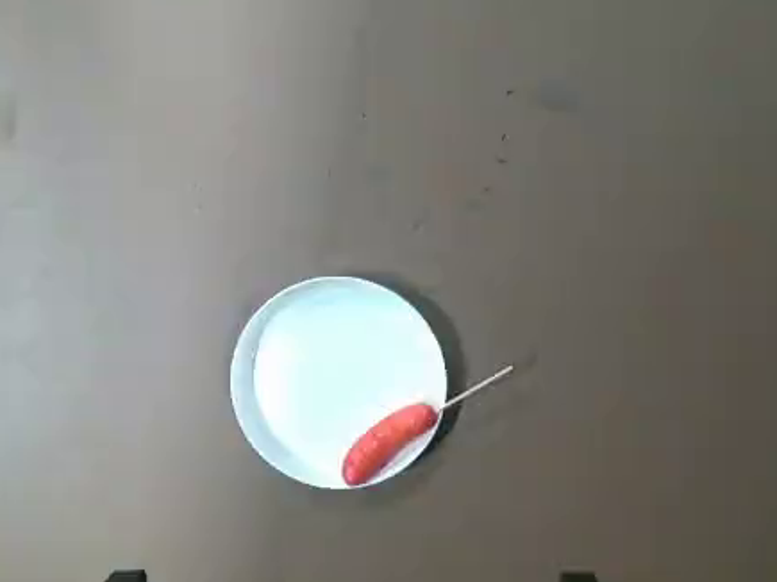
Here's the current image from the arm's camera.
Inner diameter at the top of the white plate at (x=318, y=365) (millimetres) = 171
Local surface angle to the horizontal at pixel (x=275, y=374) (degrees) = 2
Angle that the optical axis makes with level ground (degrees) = 85
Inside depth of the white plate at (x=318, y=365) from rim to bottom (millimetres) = 14
